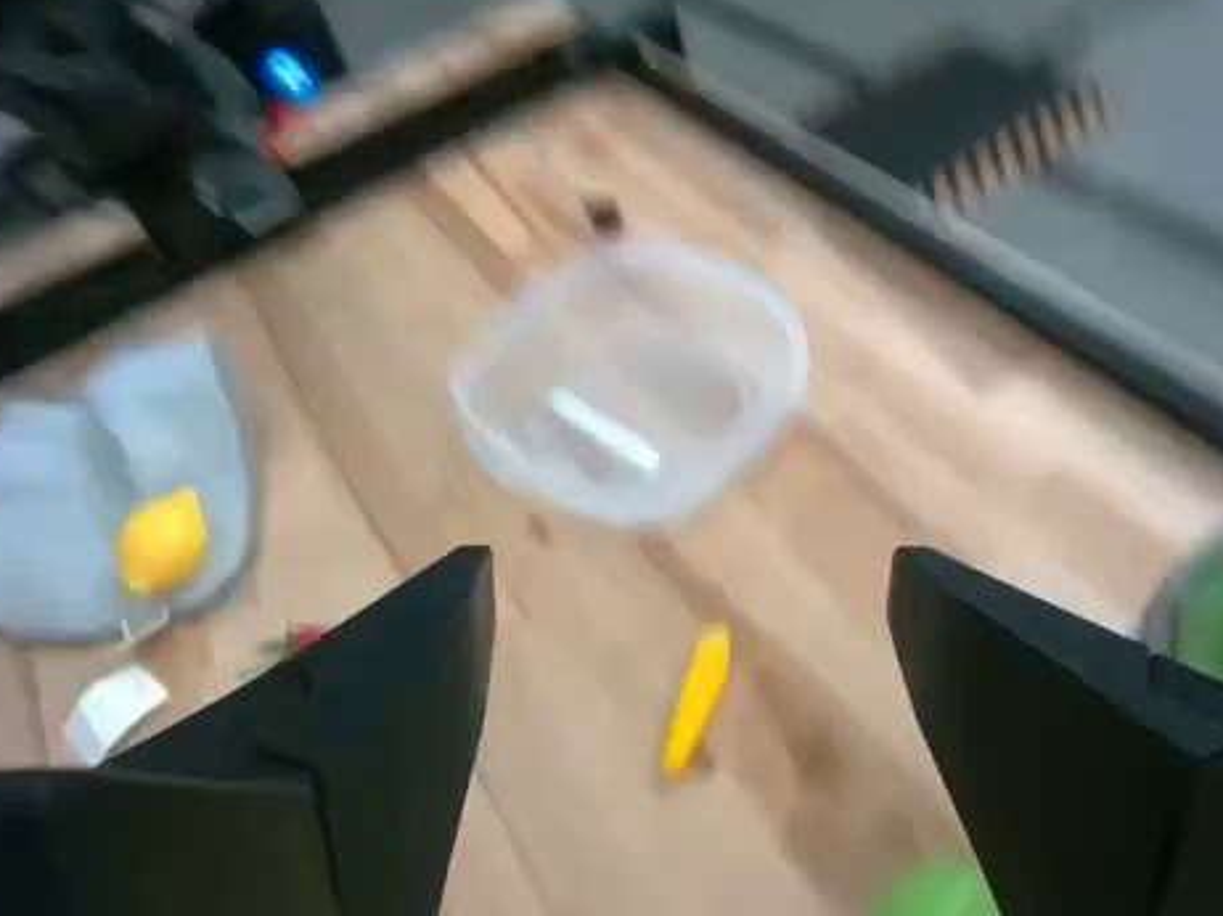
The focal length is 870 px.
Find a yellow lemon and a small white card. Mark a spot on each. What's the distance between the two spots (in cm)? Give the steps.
Yellow lemon: pixel (165, 533), depth ≈ 44.9 cm
Small white card: pixel (123, 694), depth ≈ 42.5 cm
Offset in the image plane ≈ 7.8 cm
Depth offset = 44.9 - 42.5 = 2.4 cm
Distance = √(offset in the image plane² + depth offset²) = √(7.8² + 2.4²) = 8.2 cm
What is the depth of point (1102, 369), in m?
0.455
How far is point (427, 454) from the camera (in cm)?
49.7
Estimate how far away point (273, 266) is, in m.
0.641
